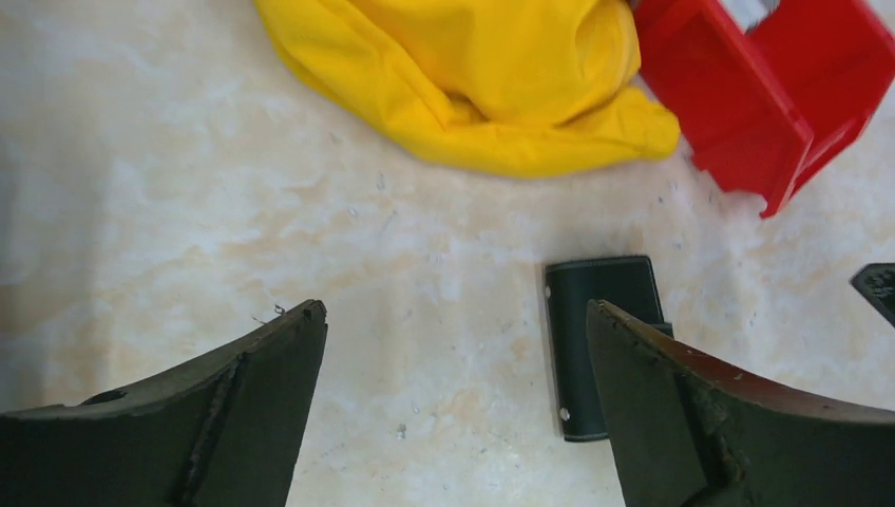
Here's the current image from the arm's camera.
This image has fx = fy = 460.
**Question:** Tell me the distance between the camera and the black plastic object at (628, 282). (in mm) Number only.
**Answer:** 284

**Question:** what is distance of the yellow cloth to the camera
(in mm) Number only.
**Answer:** 255

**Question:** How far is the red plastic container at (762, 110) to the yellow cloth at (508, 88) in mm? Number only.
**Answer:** 158

